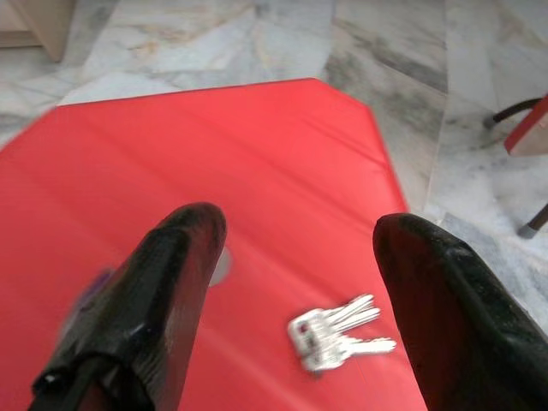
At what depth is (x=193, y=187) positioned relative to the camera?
23.0cm

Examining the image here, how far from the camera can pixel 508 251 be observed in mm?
696

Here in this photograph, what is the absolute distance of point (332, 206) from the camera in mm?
228

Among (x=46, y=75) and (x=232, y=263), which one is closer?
(x=232, y=263)

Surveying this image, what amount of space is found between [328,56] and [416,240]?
3.041 feet

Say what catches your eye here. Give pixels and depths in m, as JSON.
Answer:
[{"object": "red stool", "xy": [257, 171], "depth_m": 0.237}, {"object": "keys", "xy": [335, 333], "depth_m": 0.189}]

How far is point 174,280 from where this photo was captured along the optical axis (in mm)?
62

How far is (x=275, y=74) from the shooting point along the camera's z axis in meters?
0.878

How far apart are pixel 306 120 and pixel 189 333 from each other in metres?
0.212

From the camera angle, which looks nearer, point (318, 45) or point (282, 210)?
point (282, 210)

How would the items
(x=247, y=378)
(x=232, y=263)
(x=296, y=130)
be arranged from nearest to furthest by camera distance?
(x=247, y=378), (x=232, y=263), (x=296, y=130)

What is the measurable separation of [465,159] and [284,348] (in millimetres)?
774

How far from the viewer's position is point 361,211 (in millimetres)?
227

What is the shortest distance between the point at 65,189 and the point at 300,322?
0.175m

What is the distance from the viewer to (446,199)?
746mm

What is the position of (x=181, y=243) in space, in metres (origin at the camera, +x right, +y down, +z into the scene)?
(-0.018, 0.008, 0.068)

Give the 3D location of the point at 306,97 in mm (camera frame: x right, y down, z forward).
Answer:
(27, -81, 269)

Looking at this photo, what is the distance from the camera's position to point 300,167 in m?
0.240
